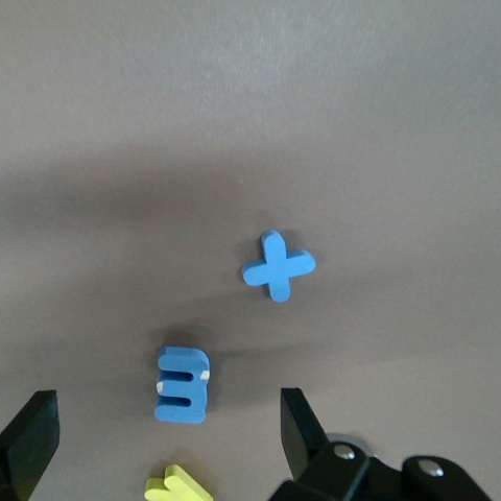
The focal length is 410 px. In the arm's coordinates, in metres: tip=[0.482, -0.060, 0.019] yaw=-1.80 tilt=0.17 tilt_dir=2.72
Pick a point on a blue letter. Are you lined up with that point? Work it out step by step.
Blue letter: pixel (184, 386)
Going straight down, the gripper lands at: (172, 373)
Offset right in the picture ≈ 0.006 m
Offset up in the picture ≈ -0.007 m
Picture right, in the arm's axes = (cos(yaw), sin(yaw)) = (cos(-1.80), sin(-1.80)) = (-0.227, -0.974)
Picture up, in the arm's axes = (-sin(yaw), cos(yaw)) = (0.974, -0.227)
Move = offset right · picture right + offset up · picture up = 0.006 · (-0.227, -0.974) + (-0.007) · (0.974, -0.227) = (-0.008, -0.004) m
Target = tip + move = (0.482, -0.060) + (-0.008, -0.004) = (0.474, -0.064) m
Length of the move = √((-0.008)² + (-0.004)²) = 0.009 m
Lined up (within 0.02 m)? 0.009 < 0.02, so yes
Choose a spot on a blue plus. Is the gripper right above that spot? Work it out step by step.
Blue plus: pixel (277, 265)
Going straight down, the gripper lands at: (172, 373)
Offset right in the picture ≈ 0.044 m
Offset up in the picture ≈ 0.051 m
Picture right, in the arm's axes = (cos(yaw), sin(yaw)) = (cos(-1.80), sin(-1.80)) = (-0.227, -0.974)
Picture up, in the arm's axes = (-sin(yaw), cos(yaw)) = (0.974, -0.227)
Move = offset right · picture right + offset up · picture up = 0.044 · (-0.227, -0.974) + 0.051 · (0.974, -0.227) = (0.040, -0.054) m
Target = tip + move = (0.482, -0.060) + (0.040, -0.054) = (0.522, -0.114) m
Length of the move = √(0.040² + (-0.054)²) = 0.067 m
Lined up (within 0.02 m)? 0.067 ≥ 0.02, so no
